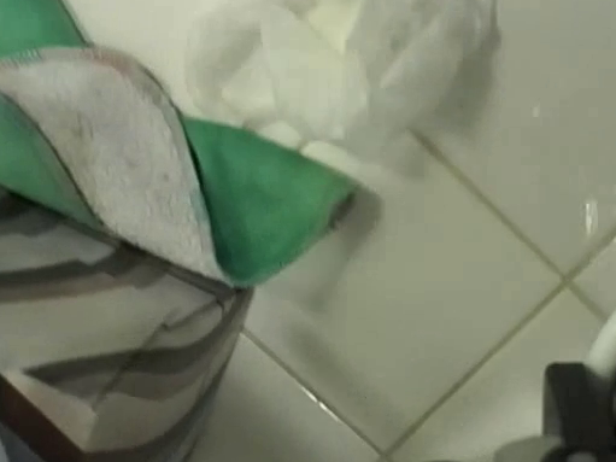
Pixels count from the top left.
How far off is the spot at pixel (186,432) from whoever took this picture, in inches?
14.2 inches.

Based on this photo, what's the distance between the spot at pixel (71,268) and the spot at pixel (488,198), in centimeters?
15.3 centimeters.

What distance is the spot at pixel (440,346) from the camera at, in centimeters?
35.8 centimeters.

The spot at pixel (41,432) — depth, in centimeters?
25.7 centimeters.

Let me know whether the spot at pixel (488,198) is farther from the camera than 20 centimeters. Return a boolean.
True

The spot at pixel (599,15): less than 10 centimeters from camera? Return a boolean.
False

